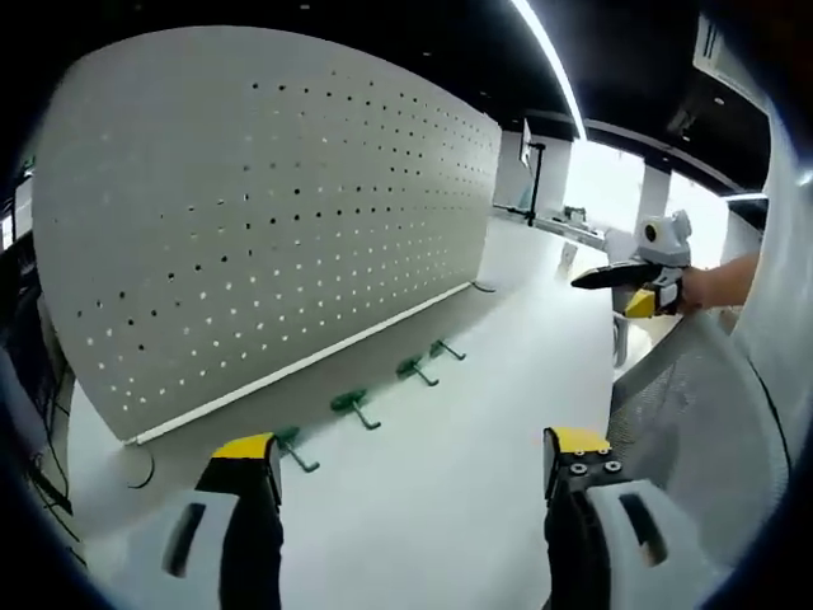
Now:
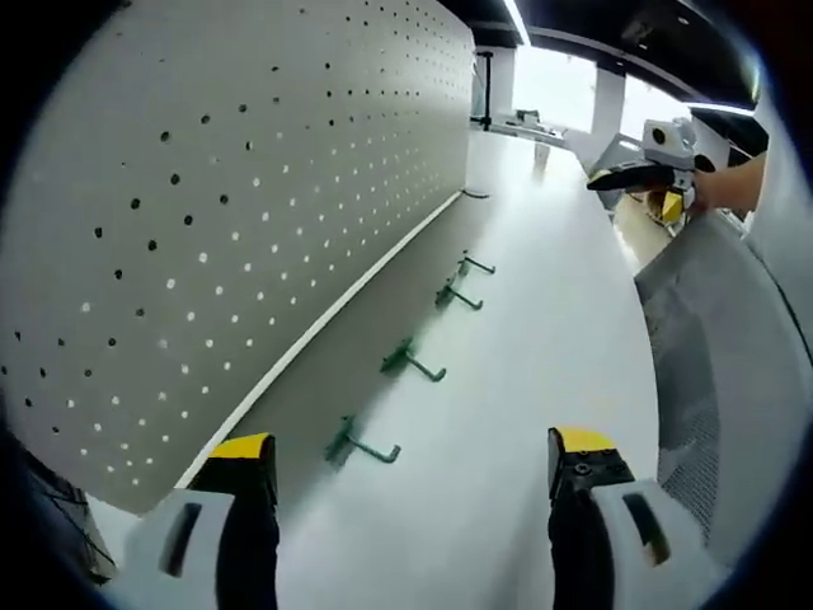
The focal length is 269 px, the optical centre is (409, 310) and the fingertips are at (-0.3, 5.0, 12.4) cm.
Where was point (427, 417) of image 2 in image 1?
[351, 452]
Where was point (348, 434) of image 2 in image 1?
[287, 441]
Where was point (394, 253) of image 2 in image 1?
[381, 327]
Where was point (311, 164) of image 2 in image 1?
[318, 240]
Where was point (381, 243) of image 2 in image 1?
[372, 315]
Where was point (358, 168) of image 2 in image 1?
[358, 250]
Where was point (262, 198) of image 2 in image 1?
[276, 259]
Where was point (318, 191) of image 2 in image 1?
[320, 263]
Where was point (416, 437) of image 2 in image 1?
[338, 463]
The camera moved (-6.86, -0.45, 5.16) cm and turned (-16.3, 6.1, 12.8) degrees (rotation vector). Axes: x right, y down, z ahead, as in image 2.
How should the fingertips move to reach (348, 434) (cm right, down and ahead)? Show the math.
Match in image 1: (287, 441)
Lens distortion: too large to triangulate
Depth by eye ≈ 17.8 cm
Right of the camera ≈ -4.5 cm
Down from the camera ≈ 9.0 cm
From the fingertips = (right, down, depth) - fingertips = (-4.5, 9.0, 17.8) - (-0.3, 5.0, 12.4) = (-4.2, 4.0, 5.4) cm
Between the fingers? no
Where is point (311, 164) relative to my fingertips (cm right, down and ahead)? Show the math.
Match in image 1: (318, 240)
Lens distortion: too large to triangulate
Depth by eye ≈ 17.3 cm
Right of the camera ≈ -7.4 cm
Down from the camera ≈ -11.1 cm
From the fingertips = (right, down, depth) - fingertips = (-7.4, -11.1, 17.3) - (-0.3, 5.0, 12.4) = (-7.1, -16.1, 4.9) cm
Between the fingers? no
